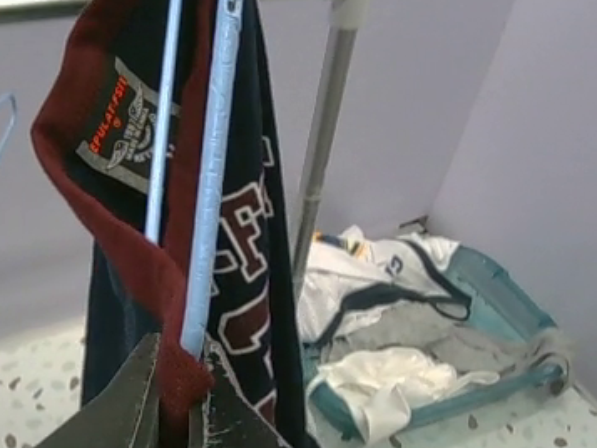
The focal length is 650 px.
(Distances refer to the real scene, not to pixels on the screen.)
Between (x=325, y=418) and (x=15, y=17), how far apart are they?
0.63 meters

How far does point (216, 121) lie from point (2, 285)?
0.77 metres

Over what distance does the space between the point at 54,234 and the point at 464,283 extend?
0.60 m

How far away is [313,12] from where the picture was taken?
79.0 cm

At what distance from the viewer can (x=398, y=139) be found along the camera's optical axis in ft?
3.39

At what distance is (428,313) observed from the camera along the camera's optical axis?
94.0 cm

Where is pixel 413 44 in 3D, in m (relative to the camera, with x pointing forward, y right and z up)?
(0.918, 0.155, 0.245)

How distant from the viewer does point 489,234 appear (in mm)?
1107

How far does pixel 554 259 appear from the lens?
3.313 feet

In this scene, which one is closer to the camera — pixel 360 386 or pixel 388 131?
pixel 360 386

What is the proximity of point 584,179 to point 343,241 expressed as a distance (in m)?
0.34

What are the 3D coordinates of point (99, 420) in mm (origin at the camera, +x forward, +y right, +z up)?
(89, -28, -28)

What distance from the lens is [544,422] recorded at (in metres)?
0.90

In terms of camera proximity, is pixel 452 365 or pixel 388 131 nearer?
pixel 452 365

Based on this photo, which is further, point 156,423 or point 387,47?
point 387,47

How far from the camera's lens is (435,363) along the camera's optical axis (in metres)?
0.85

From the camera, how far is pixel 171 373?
111mm

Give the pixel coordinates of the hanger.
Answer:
(218,86)
